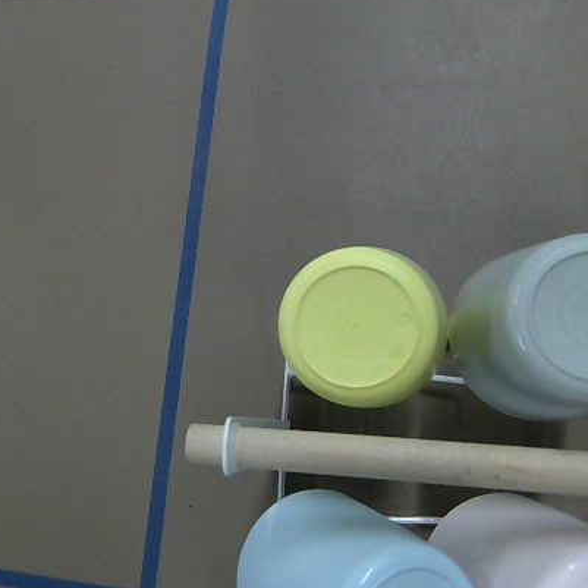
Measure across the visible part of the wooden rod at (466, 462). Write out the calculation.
Actual span ≈ 1.3 cm
Opposite edges: (465, 486), (468, 444)
Span in the image = √((468 − 465)² + (486 − 444)²) = 42 px
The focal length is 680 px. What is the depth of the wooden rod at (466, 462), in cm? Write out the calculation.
Depth = focal length × actual span ÷ span in the image = 680 × 1.3 ÷ 42 = 21.0 cm
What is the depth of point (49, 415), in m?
0.429
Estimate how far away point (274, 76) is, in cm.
44.1
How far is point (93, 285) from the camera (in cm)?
44.0
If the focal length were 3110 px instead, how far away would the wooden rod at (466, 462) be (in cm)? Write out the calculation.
Depth = focal length × actual span ÷ span in the image = 3110 × 1.3 ÷ 42 = 96.3 cm
